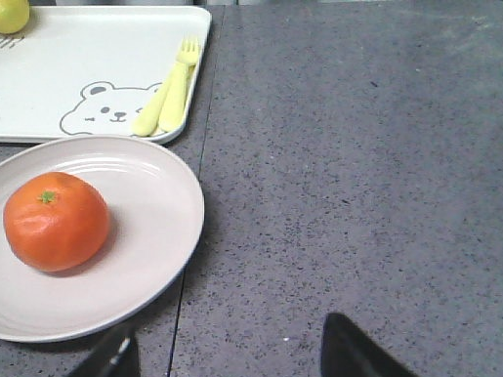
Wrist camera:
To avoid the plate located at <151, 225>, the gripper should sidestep right.
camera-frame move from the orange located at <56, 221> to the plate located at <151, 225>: 6cm to the right, 0cm down and 5cm forward
